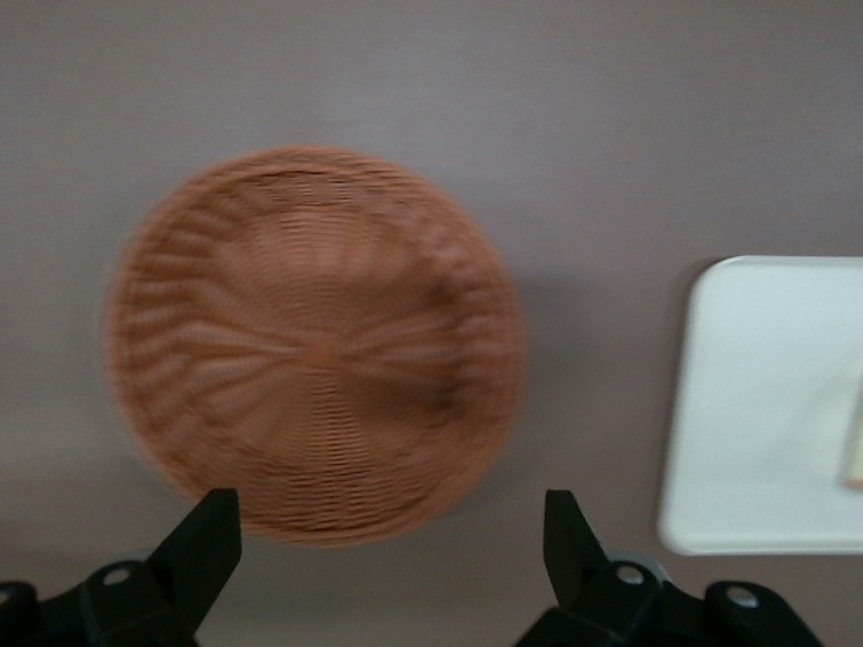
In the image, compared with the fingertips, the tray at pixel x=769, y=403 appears higher.
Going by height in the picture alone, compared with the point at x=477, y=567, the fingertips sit higher.
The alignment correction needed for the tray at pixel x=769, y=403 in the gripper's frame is 298 mm to the right and 56 mm down.
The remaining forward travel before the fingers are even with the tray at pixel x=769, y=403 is 272 mm.
